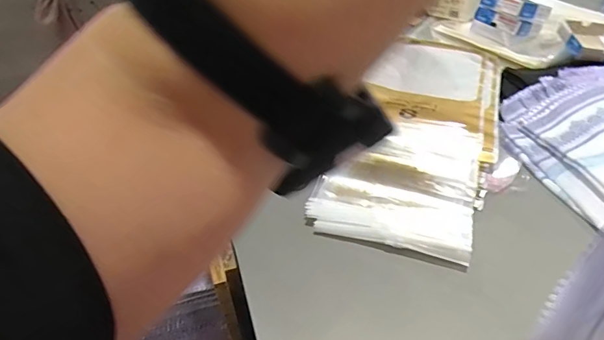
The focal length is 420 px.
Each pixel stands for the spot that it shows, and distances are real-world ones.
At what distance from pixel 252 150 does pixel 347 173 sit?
48.1 centimetres

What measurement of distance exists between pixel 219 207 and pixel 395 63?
0.772m

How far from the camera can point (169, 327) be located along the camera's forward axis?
0.751 m

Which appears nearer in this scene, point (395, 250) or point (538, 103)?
point (395, 250)

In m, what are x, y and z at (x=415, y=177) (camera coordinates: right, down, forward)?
(0.168, 0.011, 0.617)

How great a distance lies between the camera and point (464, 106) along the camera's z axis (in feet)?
2.500

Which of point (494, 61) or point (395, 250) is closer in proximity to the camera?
point (395, 250)

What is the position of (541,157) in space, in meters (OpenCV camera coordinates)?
(0.368, -0.018, 0.641)

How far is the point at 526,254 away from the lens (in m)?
0.550

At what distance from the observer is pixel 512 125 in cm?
70.1

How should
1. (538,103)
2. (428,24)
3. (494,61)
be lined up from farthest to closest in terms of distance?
(428,24), (494,61), (538,103)

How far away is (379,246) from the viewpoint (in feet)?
1.817

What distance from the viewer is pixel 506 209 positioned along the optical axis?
591 millimetres

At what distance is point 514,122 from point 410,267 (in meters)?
0.339

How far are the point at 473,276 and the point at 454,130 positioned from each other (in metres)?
0.247

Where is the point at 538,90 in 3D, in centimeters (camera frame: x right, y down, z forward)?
(40.8, -13.7, 72.3)

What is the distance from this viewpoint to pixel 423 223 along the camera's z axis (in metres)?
0.557

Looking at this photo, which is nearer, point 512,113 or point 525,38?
point 512,113

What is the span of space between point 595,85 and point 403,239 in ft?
1.486

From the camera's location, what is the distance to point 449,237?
53.4 centimetres

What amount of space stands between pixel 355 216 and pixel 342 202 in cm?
3.8

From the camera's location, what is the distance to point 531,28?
88.7 cm

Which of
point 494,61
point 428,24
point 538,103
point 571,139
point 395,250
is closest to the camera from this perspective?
point 395,250
